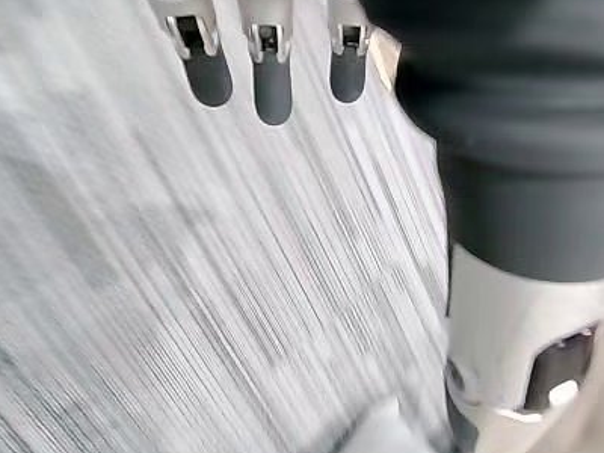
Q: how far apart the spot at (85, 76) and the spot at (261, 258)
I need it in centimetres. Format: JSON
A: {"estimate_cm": 33.3}
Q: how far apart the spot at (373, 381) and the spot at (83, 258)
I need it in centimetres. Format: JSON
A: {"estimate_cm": 52.8}
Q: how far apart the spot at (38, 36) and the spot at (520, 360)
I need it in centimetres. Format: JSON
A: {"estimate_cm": 60.4}
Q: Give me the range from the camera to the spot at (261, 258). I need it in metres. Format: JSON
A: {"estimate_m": 0.704}
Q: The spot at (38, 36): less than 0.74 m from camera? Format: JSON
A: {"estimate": true}
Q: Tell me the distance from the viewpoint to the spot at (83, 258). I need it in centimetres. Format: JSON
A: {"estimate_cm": 56.9}
